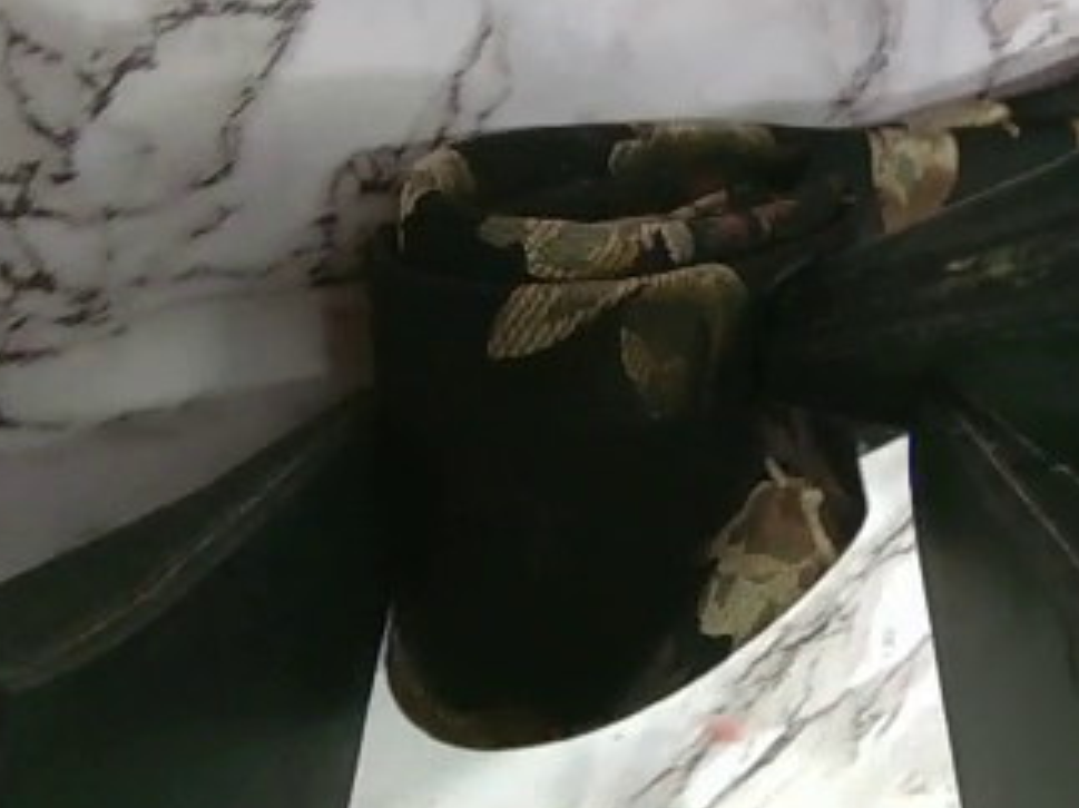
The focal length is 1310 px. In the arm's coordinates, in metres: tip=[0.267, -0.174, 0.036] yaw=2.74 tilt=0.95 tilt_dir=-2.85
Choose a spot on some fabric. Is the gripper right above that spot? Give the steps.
Fabric: pixel (602, 502)
Spot straight below the gripper: (647, 414)
Gap right in the picture ≈ -0.017 m
Gap up in the picture ≈ -0.001 m
Picture right, in the arm's axes = (cos(yaw), sin(yaw)) = (cos(2.74), sin(2.74)) = (-0.920, 0.391)
Picture up, in the arm's axes = (-sin(yaw), cos(yaw)) = (-0.391, -0.920)
Move = gap right * picture right + gap up * picture up = -0.017 * (-0.920, 0.391) + (-0.001) * (-0.391, -0.920) = (0.016, -0.006) m
Goal = tip + move = (0.267, -0.174) + (0.016, -0.006) = (0.283, -0.180) m
Distance to move = sqrt(0.016^2 + (-0.006)^2) = 0.017 m
Lined up (within 0.02 m)? 0.017 < 0.02, so yes
